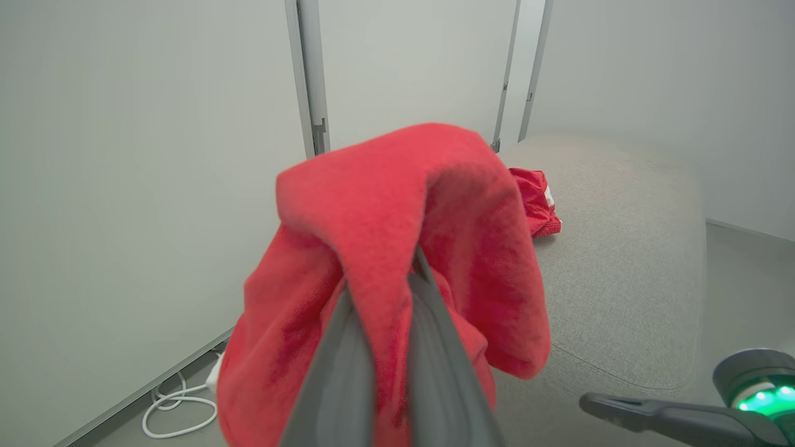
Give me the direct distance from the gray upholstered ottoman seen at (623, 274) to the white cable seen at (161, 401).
It comes to 921 millimetres.
